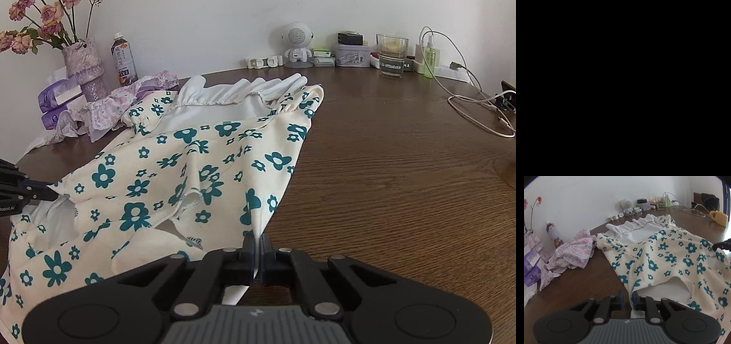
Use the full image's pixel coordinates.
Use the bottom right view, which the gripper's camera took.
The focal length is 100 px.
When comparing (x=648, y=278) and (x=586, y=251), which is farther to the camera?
(x=586, y=251)

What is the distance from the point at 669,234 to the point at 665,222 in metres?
0.096

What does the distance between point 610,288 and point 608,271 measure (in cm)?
5.8

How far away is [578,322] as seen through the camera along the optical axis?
0.172ft

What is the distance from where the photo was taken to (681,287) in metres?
0.159

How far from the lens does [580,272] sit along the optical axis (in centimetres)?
27.5

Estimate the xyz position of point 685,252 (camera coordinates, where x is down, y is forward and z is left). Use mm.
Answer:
(-44, 220, -154)

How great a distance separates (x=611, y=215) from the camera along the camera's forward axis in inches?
24.26

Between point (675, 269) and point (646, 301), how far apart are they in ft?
0.418

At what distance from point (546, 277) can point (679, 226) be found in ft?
1.869

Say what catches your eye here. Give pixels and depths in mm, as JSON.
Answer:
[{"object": "brown wood-grain tabletop", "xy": [578, 285], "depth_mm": 236}, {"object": "dark-labelled drink bottle", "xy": [553, 234], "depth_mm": 401}]

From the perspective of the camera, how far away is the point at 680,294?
6.00 inches

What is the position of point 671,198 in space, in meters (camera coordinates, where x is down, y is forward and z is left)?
(-0.813, 0.800, -0.504)

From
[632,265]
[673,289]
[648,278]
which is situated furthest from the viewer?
[632,265]

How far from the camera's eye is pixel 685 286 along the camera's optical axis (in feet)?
0.516

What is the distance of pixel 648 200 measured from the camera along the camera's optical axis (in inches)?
27.63

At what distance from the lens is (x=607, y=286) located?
8.42 inches

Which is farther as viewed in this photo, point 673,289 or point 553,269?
point 553,269
